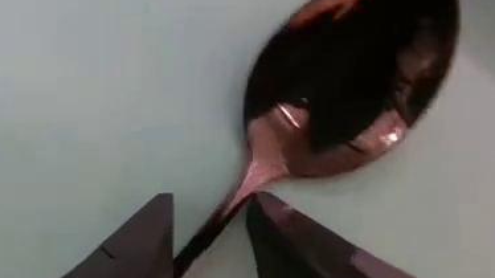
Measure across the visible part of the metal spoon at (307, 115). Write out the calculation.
Physical size ≈ 3.5 cm
Edge pixels: (265, 45), (343, 173)
Apparent size = √((343 - 265)² + (173 - 45)²) = 150 px
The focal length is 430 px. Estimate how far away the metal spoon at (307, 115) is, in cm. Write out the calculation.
Depth = focal length · physical size / apparent size = 430 · 3.5 / 150 = 10.0 cm
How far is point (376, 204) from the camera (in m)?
0.108
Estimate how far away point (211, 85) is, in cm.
10.9
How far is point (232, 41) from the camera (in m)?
0.109
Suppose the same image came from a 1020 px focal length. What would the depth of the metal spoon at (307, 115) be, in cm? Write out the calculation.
Depth = focal length · physical size / apparent size = 1020 · 3.5 / 150 = 23.8 cm
